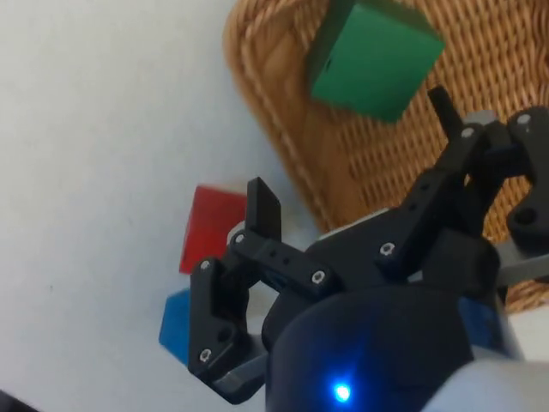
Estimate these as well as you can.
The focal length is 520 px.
1. which is deeper the spot at pixel (140, 147) or the spot at pixel (33, 356)
spot at pixel (33, 356)
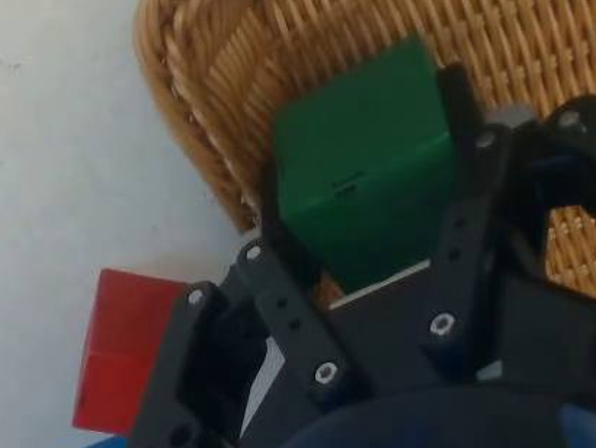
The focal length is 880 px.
2. which is deeper the spot at pixel (237, 205) or the spot at pixel (137, 80)
spot at pixel (137, 80)
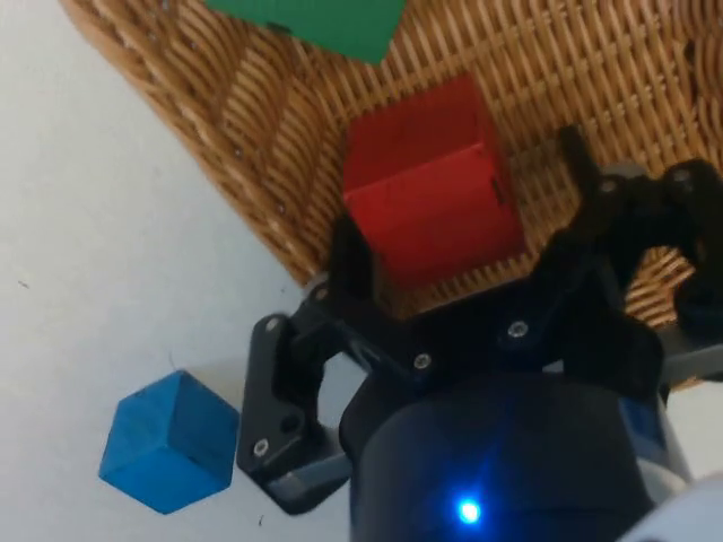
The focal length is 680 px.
3. which is deeper the spot at pixel (174, 156) or the spot at pixel (282, 278)
spot at pixel (282, 278)
